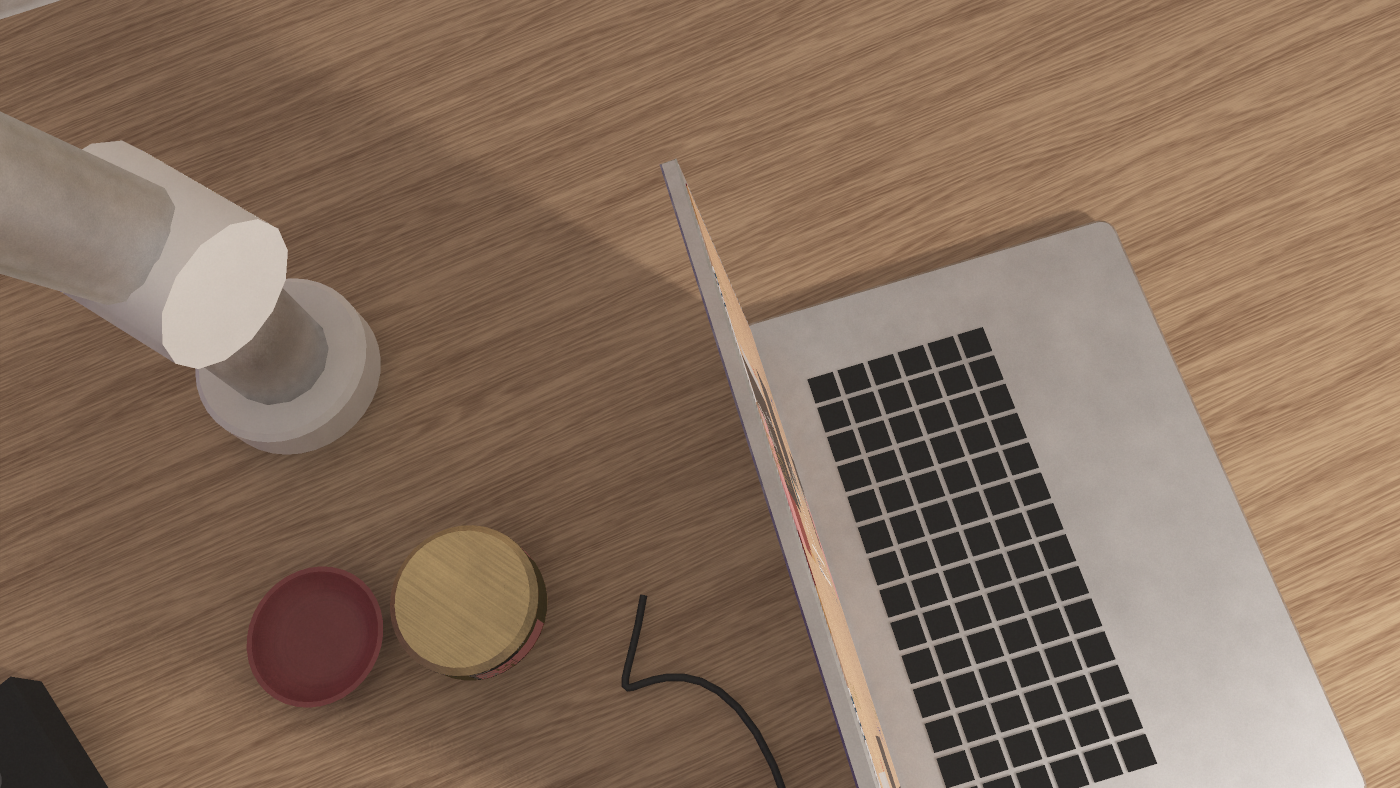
> Could you tell me how far apart the laptop at column 1017, row 531 and the bowl at column 314, row 637 really are in centimetres?
41.3
> What's the camera depth reading for the can at column 468, row 603 in centimetres?
67.2
> what is distance between the can at column 468, row 603 and the point at column 950, row 280
[centimetres]
34.6
